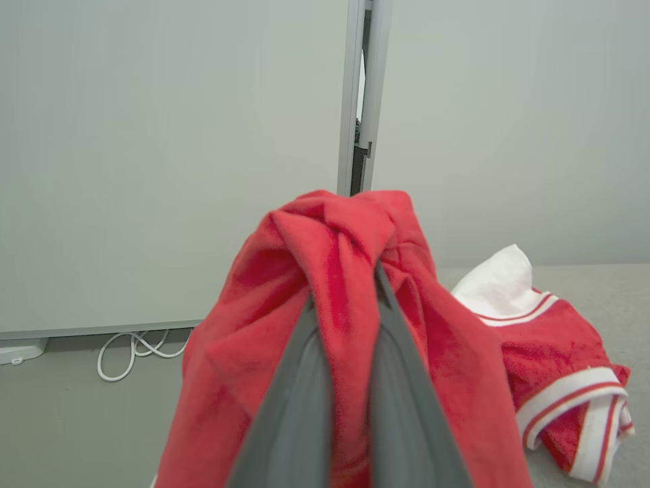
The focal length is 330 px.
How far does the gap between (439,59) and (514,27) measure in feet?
0.534

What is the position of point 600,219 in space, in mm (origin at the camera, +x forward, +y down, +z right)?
(845, -67, 767)

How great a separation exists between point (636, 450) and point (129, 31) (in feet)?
2.676

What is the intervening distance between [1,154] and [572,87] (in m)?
1.127

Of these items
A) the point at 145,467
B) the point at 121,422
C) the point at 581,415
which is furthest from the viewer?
the point at 121,422

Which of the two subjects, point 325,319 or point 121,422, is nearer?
point 325,319

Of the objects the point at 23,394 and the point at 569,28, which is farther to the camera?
the point at 23,394

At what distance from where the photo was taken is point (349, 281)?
3.07 inches

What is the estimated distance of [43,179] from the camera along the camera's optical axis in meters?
0.627

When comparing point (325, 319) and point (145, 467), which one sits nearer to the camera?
point (325, 319)

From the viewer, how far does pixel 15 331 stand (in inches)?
29.58

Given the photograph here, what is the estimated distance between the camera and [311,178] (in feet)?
2.285

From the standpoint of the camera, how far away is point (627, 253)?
3.017 feet

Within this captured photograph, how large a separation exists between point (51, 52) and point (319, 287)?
2.350ft

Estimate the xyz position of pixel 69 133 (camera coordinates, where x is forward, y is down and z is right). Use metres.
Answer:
(0.601, -0.192, -0.446)

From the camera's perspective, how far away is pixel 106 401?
69.6 cm

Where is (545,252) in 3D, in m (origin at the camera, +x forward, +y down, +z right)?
(0.870, 0.024, 0.614)

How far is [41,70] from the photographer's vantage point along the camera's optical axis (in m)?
0.554

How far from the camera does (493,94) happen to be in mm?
658

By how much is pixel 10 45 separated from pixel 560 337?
32.56 inches

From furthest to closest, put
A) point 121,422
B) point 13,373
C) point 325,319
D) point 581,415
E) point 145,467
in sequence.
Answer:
point 13,373 → point 121,422 → point 145,467 → point 581,415 → point 325,319

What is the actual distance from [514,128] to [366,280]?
78.7cm

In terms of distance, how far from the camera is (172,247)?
720mm
